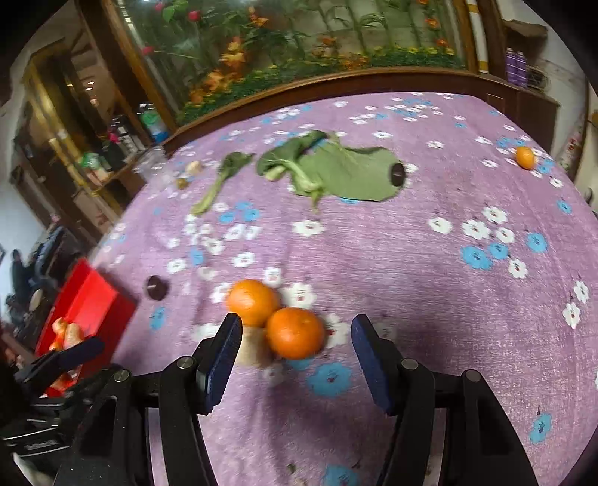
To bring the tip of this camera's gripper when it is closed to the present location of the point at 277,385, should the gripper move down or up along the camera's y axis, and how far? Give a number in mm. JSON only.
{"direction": "down", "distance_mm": 46}

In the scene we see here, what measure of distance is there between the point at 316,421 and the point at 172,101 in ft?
5.403

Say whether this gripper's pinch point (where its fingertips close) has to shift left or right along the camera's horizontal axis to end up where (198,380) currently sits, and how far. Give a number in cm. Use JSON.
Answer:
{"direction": "left", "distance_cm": 3.6}

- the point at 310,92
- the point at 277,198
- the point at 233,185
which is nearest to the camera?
the point at 277,198

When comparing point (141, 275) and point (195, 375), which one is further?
point (141, 275)

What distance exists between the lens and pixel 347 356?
131 millimetres

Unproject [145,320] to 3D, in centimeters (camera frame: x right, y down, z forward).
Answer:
(-16.4, 6.9, 20.6)

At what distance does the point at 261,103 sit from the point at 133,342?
3.981 ft

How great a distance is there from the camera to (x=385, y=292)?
14.9 cm

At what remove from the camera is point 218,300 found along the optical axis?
189 mm

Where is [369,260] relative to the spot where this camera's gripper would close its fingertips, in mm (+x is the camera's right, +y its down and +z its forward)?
(55, -34, 40)

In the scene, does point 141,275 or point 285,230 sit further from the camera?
point 141,275

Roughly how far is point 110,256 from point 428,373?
49.8 centimetres

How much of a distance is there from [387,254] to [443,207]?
7.9cm

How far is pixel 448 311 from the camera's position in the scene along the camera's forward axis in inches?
4.90

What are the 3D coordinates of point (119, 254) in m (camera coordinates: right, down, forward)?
(-0.322, -0.007, 0.330)

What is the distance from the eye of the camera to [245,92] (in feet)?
3.275

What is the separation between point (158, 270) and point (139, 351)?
0.105 m

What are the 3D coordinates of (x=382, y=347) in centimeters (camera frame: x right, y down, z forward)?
(3.6, 3.7, 8.5)

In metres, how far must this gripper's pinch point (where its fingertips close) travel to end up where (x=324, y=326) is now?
0.028

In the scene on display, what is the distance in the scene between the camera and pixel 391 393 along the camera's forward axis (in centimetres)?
6.3

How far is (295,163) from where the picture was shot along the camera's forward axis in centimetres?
27.2

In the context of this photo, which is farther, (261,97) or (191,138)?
(191,138)

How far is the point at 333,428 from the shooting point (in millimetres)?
105

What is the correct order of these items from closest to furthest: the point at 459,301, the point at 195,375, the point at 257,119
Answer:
the point at 195,375
the point at 459,301
the point at 257,119

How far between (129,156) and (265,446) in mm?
1830

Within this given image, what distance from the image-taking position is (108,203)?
156.0 centimetres
